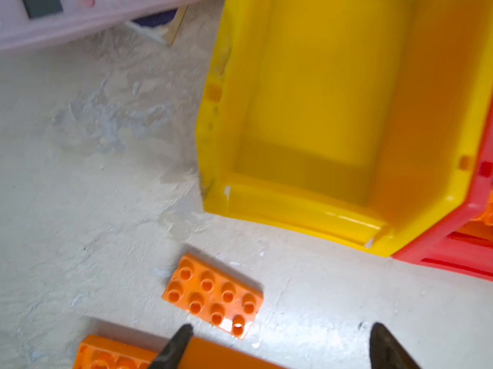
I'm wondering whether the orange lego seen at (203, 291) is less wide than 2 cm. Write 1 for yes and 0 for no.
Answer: 0
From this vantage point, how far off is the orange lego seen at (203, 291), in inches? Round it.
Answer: 7 in.
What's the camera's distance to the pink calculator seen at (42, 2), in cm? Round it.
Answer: 15 cm.
